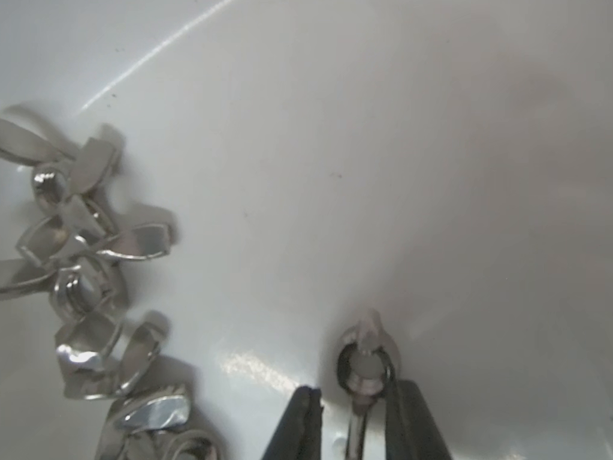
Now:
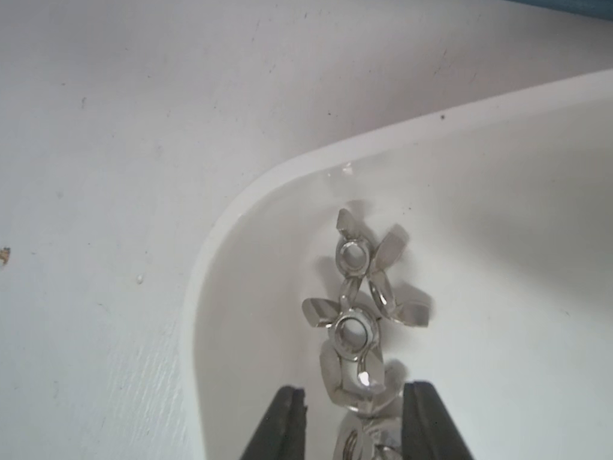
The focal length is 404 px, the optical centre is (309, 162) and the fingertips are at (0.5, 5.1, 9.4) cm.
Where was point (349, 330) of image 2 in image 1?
[84, 288]
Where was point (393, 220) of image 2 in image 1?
[97, 119]
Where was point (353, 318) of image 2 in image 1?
[79, 273]
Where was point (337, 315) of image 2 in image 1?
[45, 276]
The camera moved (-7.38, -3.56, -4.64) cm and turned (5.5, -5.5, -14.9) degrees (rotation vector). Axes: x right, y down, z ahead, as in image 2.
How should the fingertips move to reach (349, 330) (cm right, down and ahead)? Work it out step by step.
In image 1: (84, 288)
Lens distortion: small
Without the rotation = (84, 288) rotated by (-5.5, 5.5, 14.9) degrees = (98, 267)
Shift in x = 98 - 349 = -251 px
Pixels from centre = 98 - 309 = -211 px
Depth = (focal length * move right - pixels from centre * move ahead) / shift = (404 * (-7.38) - (-211) * (-4.64)) / (-251) = (-2981.52 - 979.04) / (-251) = -3960.56 / (-251) = 15.8 cm
Right of the camera ≈ 1.5 cm
Down from the camera ≈ 6.1 cm
Offset = (right, down, depth) - fingertips = (1.5, 6.1, 15.8) - (0.5, 5.1, 9.4) = (1.0, 1.0, 6.4) cm
Between the fingers? no
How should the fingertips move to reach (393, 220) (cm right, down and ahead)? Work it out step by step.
In image 1: (97, 119)
Lens distortion: small
Without the rotation = (97, 119) rotated by (-5.5, 5.5, 14.9) degrees = (158, 113)
Shift in x = 158 - 393 = -235 px
Pixels from centre = 158 - 309 = -151 px
Depth = (focal length * move right - pixels from centre * move ahead) / shift = (404 * (-7.38) - (-151) * (-4.64)) / (-235) = (-2981.52 - 700.64) / (-235) = -3682.16 / (-235) = 15.7 cm
Right of the camera ≈ 3.3 cm
Down from the camera ≈ 2.1 cm
Offset = (right, down, depth) - fingertips = (3.3, 2.1, 15.7) - (0.5, 5.1, 9.4) = (2.8, -3.0, 6.3) cm
Between the fingers? no
